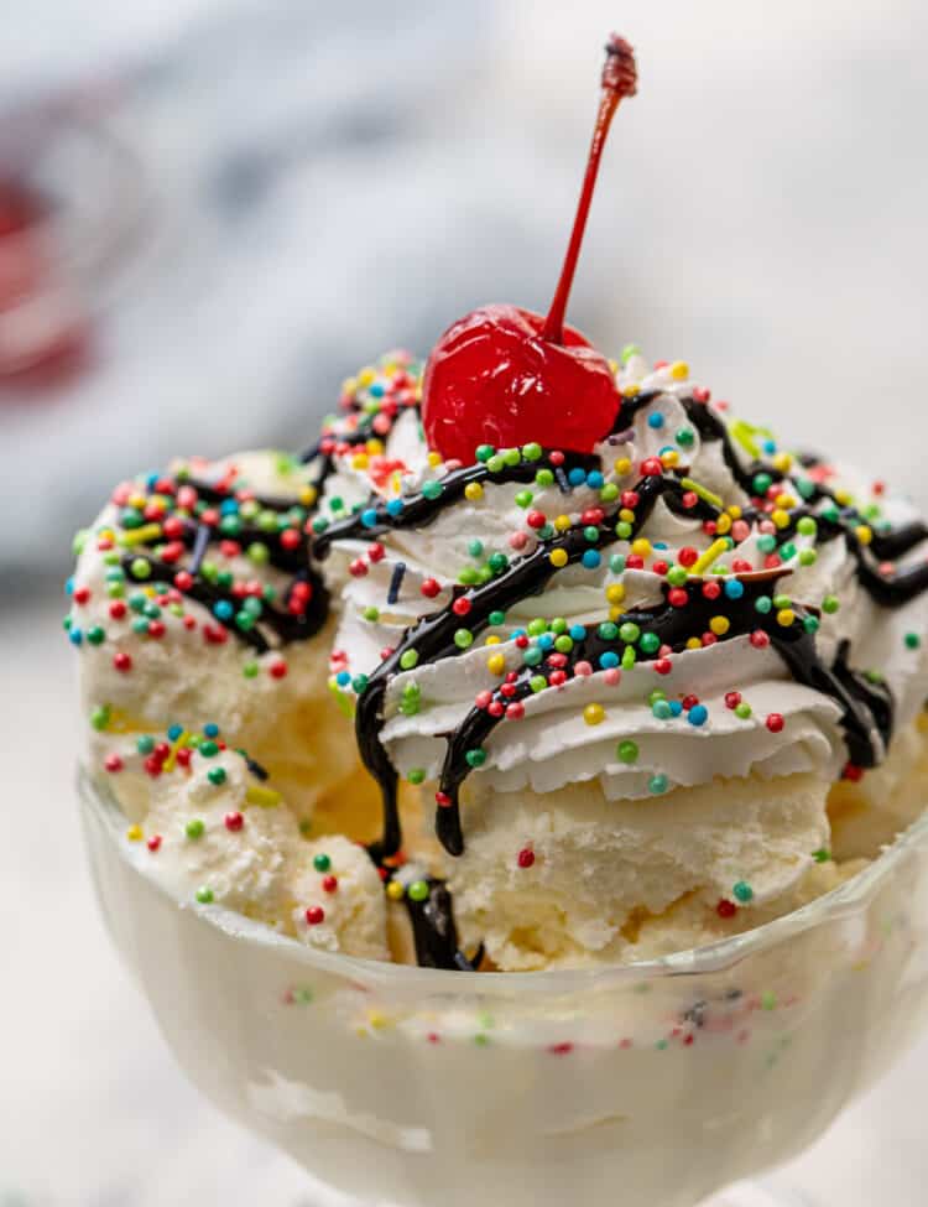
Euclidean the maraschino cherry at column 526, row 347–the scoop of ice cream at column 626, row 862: 6.0 cm
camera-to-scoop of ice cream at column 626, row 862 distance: 25.7 cm
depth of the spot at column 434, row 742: 25.8 cm
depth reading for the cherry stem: 27.0 cm
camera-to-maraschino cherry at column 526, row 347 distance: 26.5 cm
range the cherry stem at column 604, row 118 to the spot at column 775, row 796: 8.1 cm
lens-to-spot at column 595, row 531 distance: 25.9 cm
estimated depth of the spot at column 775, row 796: 25.9 cm
